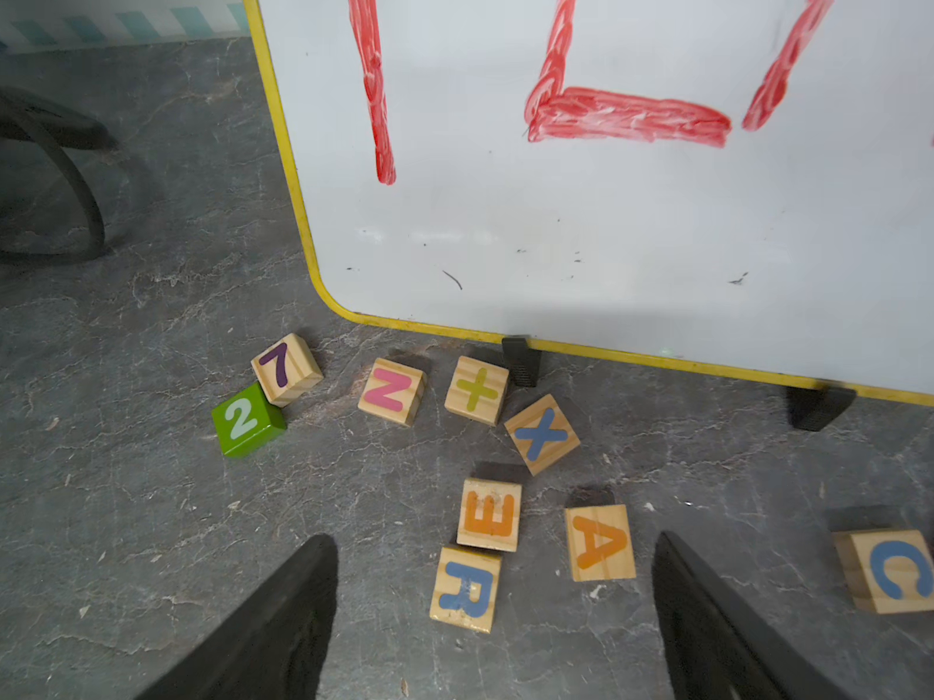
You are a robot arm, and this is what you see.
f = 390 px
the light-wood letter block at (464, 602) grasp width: 3 cm
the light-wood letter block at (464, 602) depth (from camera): 19 cm
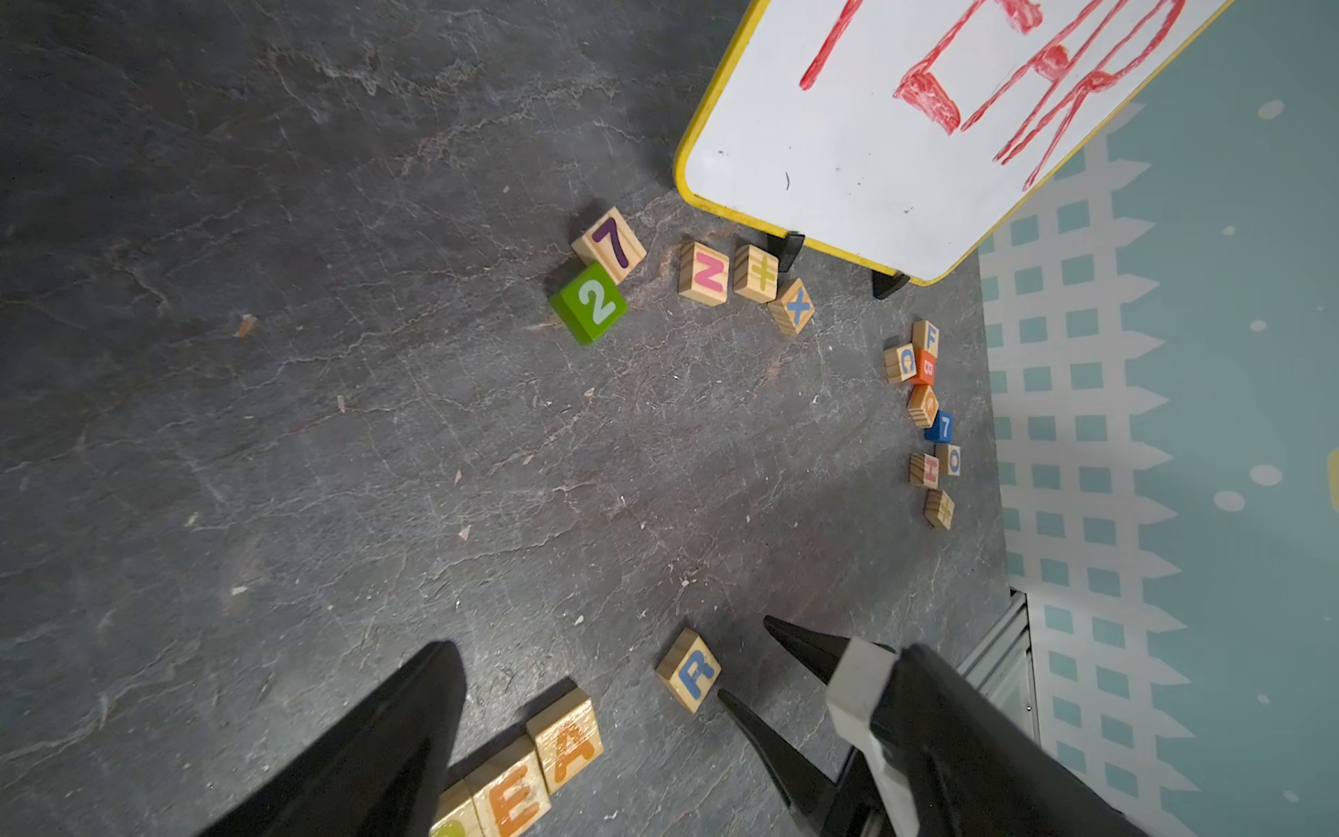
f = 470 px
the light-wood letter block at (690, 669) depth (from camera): 28 cm
